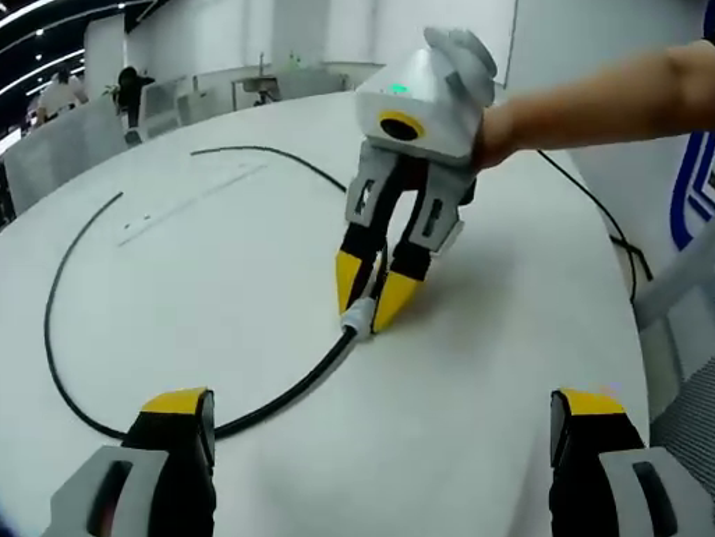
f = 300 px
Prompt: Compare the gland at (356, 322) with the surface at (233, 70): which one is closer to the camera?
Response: gland at (356, 322)

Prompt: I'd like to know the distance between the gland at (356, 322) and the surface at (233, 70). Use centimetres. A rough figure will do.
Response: 368

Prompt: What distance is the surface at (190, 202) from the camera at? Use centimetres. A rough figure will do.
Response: 36

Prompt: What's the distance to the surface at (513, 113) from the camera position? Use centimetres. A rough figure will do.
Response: 20

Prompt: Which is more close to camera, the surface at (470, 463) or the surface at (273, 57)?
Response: surface at (470, 463)

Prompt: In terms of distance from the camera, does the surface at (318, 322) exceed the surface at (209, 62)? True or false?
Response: False.

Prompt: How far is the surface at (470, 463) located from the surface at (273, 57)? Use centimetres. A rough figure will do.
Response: 343

